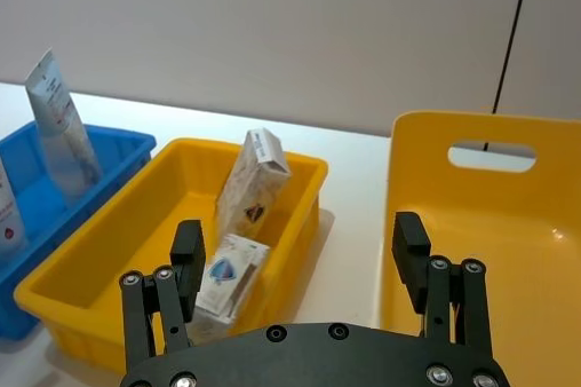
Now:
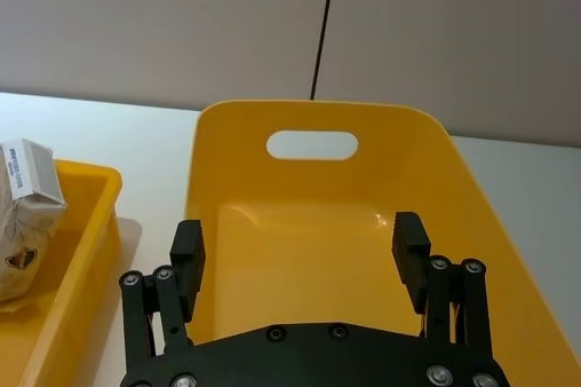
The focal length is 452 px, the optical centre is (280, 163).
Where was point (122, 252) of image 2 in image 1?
[319, 232]
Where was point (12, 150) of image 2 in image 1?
[256, 134]
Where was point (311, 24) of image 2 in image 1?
[492, 60]
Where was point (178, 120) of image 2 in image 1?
[365, 142]
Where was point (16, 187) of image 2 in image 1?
[260, 155]
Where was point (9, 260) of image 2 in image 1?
[247, 211]
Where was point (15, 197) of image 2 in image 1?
[260, 161]
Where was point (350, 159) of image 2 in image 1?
[528, 172]
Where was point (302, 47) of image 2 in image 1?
[482, 81]
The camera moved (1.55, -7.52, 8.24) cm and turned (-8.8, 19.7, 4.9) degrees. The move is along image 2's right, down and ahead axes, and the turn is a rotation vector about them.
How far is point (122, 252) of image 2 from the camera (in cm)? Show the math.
Match in image 1: (319, 232)
Lens distortion: small
Corrected for the turn = (319, 232) rotated by (8.8, -19.7, -4.9) degrees = (164, 166)
Parallax in y = 166 - 252 = -86 px
Pixels from centre = 166 - 163 = 3 px
Depth = (focal length * move down - pixels from centre * move ahead) / parallax = (452 * (-7.52) - 3 * 8.24) / (-86) = (-3399.04 - 24.72) / (-86) = -3423.76 / (-86) = 39.8 cm
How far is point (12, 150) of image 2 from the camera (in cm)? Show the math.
Match in image 1: (256, 134)
Lens distortion: small
Corrected for the turn = (256, 134) rotated by (8.8, -19.7, -4.9) degrees = (82, 66)
Parallax in y = 66 - 150 = -84 px
Pixels from centre = 66 - 163 = -97 px
Depth = (focal length * move down - pixels from centre * move ahead) / parallax = (452 * (-7.52) - (-97) * 8.24) / (-84) = (-3399.04 - (-799.28)) / (-84) = -2599.76 / (-84) = 30.9 cm
